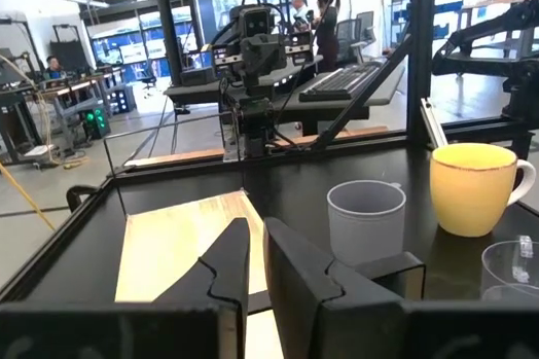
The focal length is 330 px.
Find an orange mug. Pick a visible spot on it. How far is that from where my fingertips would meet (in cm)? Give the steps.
Where the fingertips would meet: pixel (256, 235), depth ≈ 11.0 cm
Orange mug: pixel (475, 168), depth ≈ 38.2 cm
Ahead = object depth - fingertip depth = 38.2 - 11.0 = 27.2 cm
Right of the fingertips ≈ 27.9 cm
Down from the fingertips ≈ -3.0 cm
Straight-line distance = √(ahead² + right² + down²) = √(27.2² + 27.9² + (-3.0)²) = 39.1 cm
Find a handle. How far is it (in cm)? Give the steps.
Position in the image: (524, 165)
Edge pixels: (519, 200), (527, 163)
Size in the image = √((527 - 519)² + (200 - 163)²) = 38 px
Physical size ≈ 5.1 cm
Distance = focal length × physical size / size in the image = 330 × 5.1 / 38 = 44.3 cm
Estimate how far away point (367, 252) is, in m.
0.370
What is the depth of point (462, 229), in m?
0.431
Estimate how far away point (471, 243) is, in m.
0.425
